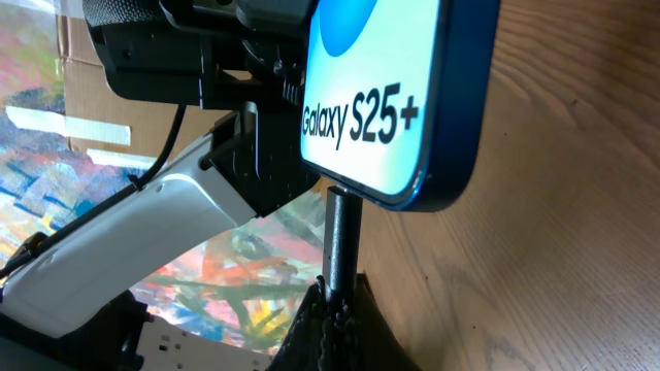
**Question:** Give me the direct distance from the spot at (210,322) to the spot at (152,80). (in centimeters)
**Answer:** 123.3 cm

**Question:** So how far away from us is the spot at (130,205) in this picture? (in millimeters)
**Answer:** 213 mm

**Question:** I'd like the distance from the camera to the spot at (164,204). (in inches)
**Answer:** 8.3 in

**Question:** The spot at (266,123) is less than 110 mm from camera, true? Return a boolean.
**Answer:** false

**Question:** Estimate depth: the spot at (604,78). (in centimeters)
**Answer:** 28.4 cm

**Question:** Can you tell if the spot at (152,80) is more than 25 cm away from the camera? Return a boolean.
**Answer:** false

